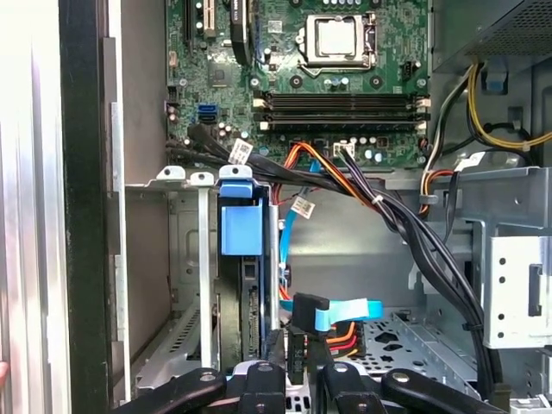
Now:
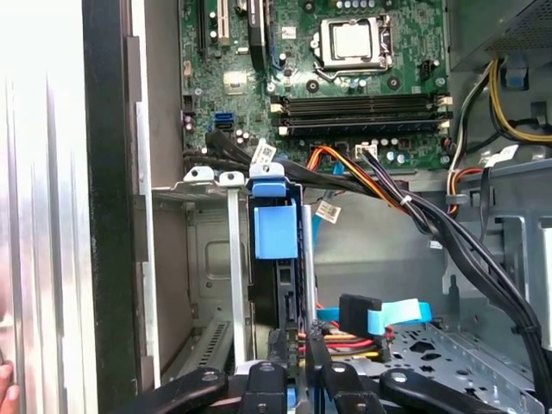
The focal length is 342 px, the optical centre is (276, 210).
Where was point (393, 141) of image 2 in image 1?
[372, 140]
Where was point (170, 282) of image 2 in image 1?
[148, 269]
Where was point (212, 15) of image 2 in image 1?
[198, 5]
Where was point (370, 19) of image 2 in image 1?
[356, 17]
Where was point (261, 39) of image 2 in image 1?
[243, 36]
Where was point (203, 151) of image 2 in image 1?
[186, 142]
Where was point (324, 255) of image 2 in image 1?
[301, 247]
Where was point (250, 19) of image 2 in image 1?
[233, 15]
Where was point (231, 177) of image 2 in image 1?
[202, 177]
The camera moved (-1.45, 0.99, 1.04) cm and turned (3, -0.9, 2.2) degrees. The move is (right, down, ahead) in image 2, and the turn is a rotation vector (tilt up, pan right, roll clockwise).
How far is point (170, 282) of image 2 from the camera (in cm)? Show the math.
Same point in image 1: (148, 269)
Lens distortion: small
Without the rotation = (148, 269) rotated by (-3, 0.9, -2.2) degrees = (155, 292)
Shift in x = 155 - 170 = -15 px
Pixels from centre = 155 - 276 = -121 px
Depth = (focal length * move right - pixels from centre * move ahead) / shift = (342 * (-1.45) - (-121) * 1.04) / (-15) = (-495.9 - (-125.84)) / (-15) = -370.06 / (-15) = 24.7 cm
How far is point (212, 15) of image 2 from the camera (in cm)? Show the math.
Same point in image 1: (198, 5)
Lens distortion: small
Without the rotation = (198, 5) rotated by (-3, 0.9, -2.2) degrees = (199, 32)
Shift in y = 32 - 15 = 17 px
Pixels from centre = 32 - 210 = -178 px
Depth = (focal length * move down - pixels from centre * move ahead) / shift = (342 * 0.99 - (-178) * 1.04) / 17 = (338.58 - (-185.12)) / 17 = 523.7 / 17 = 30.8 cm
